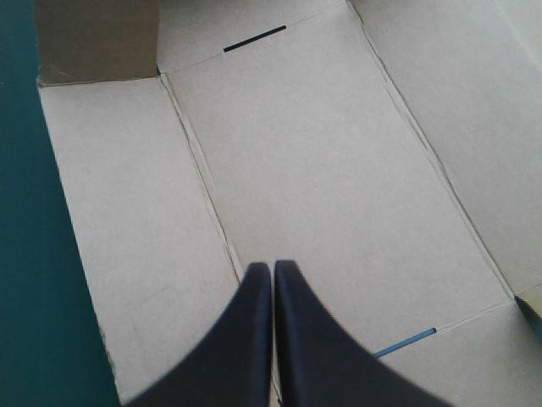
Question: right or left: where does the box @ (x=339, y=170) have to go to get to the teal-green cover @ (x=34, y=255)?
Answer: left

Question: To be placed on the teal-green cover @ (x=34, y=255), does the box @ (x=339, y=170) have to go down or up in the frame?
Answer: down

